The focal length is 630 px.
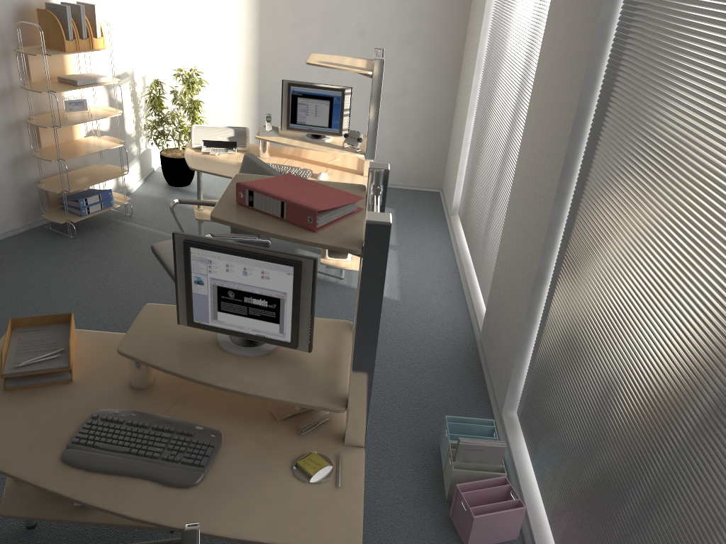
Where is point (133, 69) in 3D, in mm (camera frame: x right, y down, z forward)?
(-2069, -1832, 5671)

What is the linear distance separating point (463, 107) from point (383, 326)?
2539 mm

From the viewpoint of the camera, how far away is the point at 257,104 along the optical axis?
626 centimetres

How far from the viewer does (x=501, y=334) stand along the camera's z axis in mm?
3583

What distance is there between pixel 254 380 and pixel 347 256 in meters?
2.55

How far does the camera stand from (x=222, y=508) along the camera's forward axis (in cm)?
186

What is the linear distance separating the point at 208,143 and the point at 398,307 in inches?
76.8

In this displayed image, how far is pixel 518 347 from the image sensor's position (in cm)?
322

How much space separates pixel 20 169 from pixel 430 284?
128 inches

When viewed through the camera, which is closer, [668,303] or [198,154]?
[668,303]

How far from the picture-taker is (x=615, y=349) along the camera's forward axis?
2.22 metres

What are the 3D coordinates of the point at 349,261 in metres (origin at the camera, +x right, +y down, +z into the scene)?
(-0.10, -0.08, 4.69)

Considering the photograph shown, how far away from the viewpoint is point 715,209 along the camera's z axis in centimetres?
168

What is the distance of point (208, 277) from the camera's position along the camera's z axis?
2197 mm

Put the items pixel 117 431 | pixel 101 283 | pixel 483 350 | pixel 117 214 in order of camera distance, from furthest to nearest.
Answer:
1. pixel 117 214
2. pixel 101 283
3. pixel 483 350
4. pixel 117 431

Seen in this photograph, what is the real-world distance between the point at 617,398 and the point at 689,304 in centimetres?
53

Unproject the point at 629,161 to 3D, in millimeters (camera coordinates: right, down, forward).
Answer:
(952, -394, 2248)

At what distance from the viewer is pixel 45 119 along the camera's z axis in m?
4.67

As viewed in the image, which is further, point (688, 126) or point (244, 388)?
point (244, 388)

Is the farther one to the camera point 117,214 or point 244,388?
point 117,214

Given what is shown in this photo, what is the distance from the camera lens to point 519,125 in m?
3.85

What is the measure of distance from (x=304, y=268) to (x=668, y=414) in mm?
1196

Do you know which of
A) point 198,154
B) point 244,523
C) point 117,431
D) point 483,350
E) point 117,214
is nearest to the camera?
point 244,523
